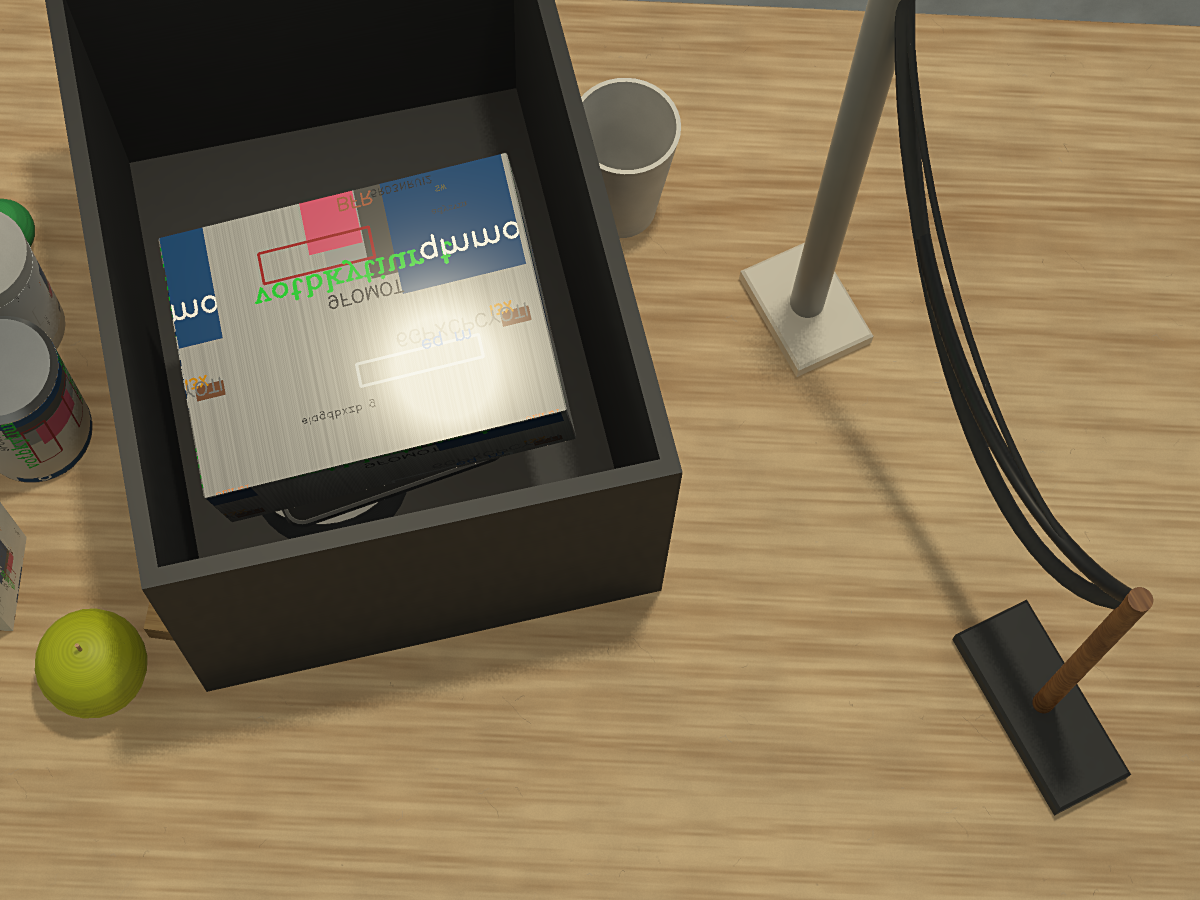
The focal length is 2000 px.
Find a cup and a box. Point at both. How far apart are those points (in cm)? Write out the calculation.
Cup: at (632, 142), depth ≈ 138.2 cm
Box: at (364, 339), depth ≈ 116.8 cm
Offset in the image plane ≈ 21.8 cm
Depth offset = 138.2 - 116.8 = 21.4 cm
Distance = √(offset in the image plane² + depth offset²) = √(21.8² + 21.4²) = 30.5 cm
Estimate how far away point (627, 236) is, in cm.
140.3
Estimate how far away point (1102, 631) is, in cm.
111.6
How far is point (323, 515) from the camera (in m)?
1.243
